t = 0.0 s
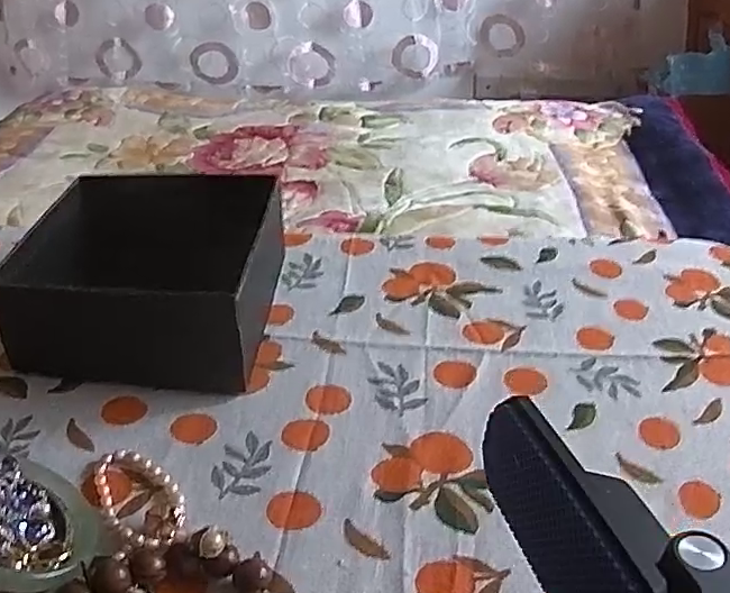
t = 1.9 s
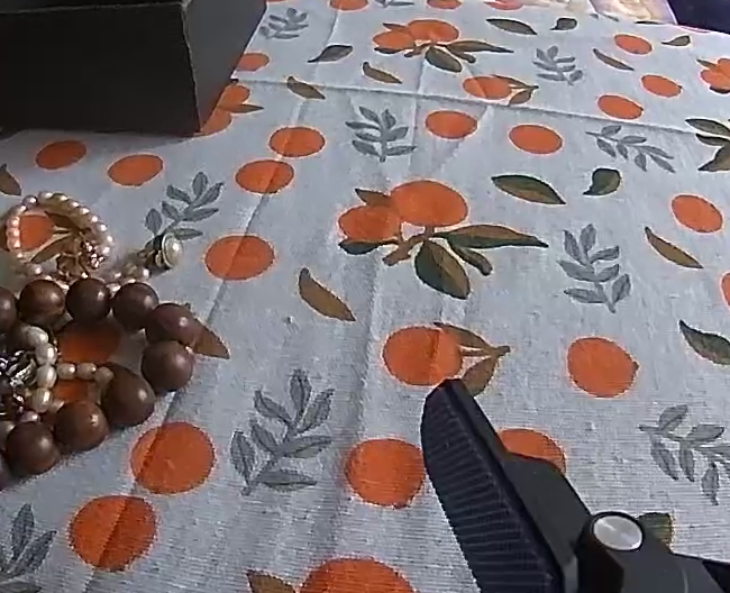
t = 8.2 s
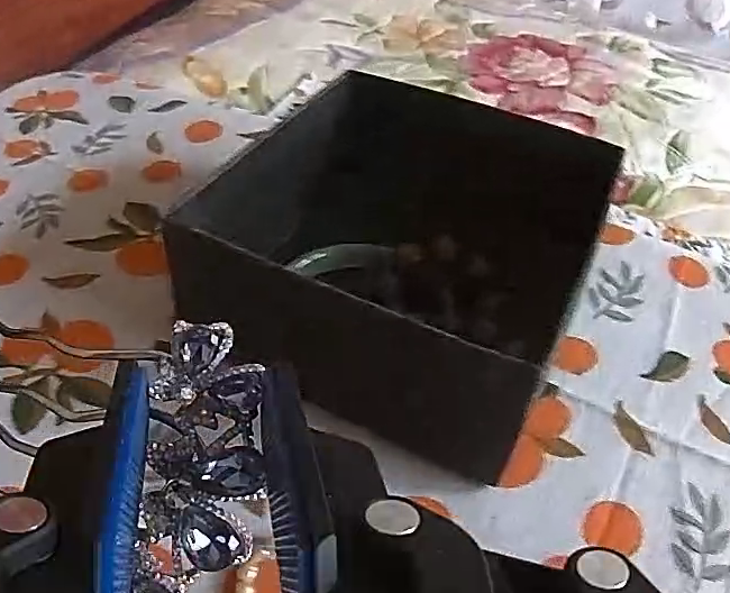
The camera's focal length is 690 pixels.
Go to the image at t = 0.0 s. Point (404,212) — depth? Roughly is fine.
About 41in.

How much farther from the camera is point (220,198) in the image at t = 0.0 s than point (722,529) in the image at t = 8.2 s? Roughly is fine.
8in.

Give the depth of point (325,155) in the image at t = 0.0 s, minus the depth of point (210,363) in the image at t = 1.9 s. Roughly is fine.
41in.

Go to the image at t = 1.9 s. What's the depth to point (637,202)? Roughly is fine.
About 10in.

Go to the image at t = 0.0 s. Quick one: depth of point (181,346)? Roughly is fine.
About 12in.

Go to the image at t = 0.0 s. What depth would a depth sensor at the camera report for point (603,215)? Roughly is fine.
About 41in.

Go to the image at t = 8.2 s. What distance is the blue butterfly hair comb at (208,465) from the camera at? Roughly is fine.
About 5in.

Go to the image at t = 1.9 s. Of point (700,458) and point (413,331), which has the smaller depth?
Point (700,458).

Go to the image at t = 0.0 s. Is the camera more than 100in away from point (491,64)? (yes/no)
No.

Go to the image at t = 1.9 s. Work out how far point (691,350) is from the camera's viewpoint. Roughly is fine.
About 8in.

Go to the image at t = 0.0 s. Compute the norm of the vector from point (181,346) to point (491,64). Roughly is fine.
About 80in.

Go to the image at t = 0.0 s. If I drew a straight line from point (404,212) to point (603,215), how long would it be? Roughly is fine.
About 13in.

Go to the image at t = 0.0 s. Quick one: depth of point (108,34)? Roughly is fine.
About 81in.

